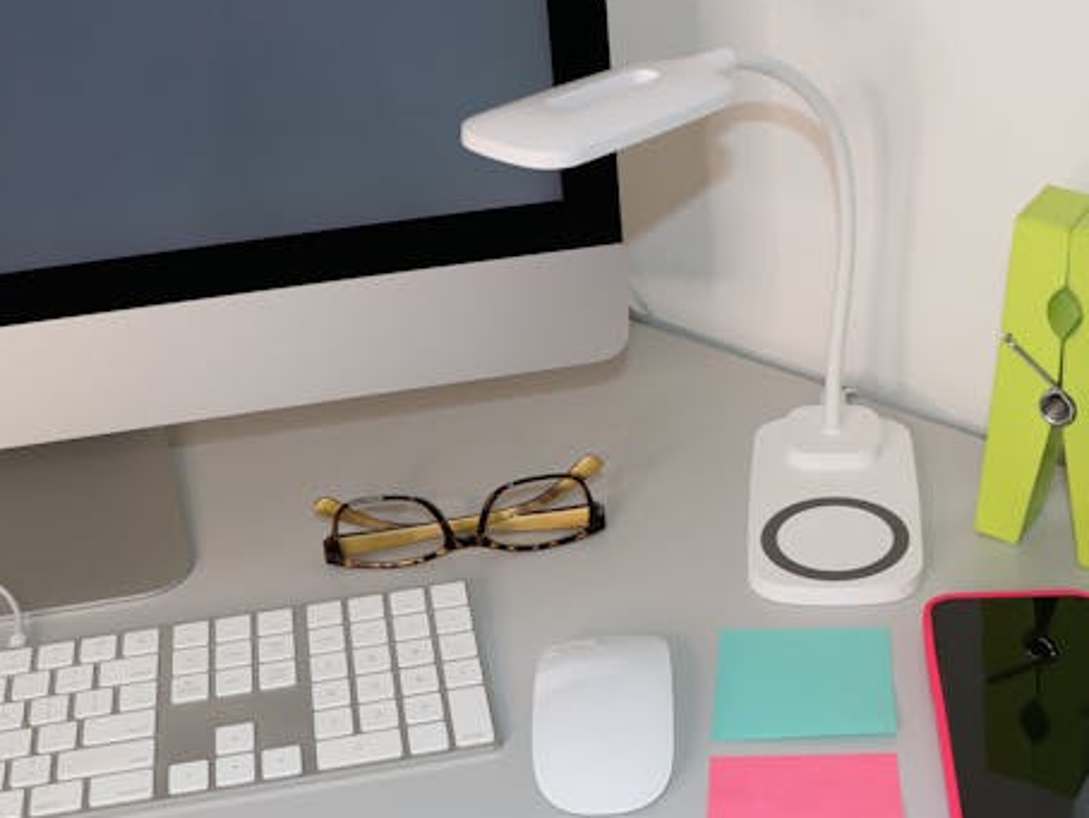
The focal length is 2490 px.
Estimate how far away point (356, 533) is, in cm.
115.0
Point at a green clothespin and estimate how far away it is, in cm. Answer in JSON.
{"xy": [1073, 377], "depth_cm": 108.0}
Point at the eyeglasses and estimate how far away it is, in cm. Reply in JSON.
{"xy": [485, 528], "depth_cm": 114.7}
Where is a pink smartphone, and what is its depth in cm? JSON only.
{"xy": [1039, 735], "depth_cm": 100.9}
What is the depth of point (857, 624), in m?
1.089
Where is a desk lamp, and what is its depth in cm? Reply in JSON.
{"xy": [814, 447], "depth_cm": 118.0}
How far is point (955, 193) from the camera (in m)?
1.186
